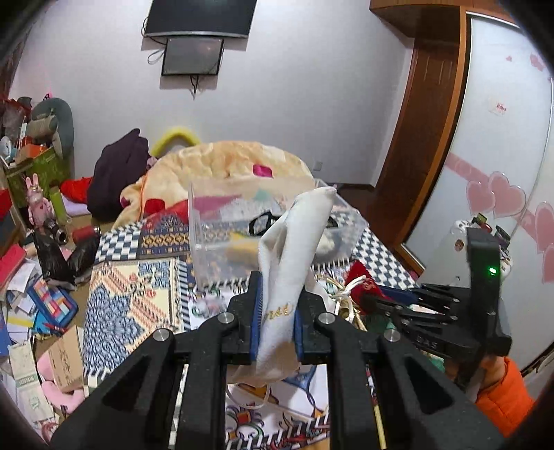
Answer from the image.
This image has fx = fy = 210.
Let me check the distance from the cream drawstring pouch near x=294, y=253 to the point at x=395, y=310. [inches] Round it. Estimated: 6 inches.
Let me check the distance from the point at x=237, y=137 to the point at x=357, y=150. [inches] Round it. Estimated: 51 inches.
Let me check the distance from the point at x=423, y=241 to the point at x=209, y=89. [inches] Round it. Estimated: 74 inches.
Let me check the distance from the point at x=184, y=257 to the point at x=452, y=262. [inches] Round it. Estimated: 40 inches.
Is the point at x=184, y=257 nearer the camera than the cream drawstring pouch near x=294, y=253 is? no
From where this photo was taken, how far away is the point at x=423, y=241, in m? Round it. Close to 1.26 metres.
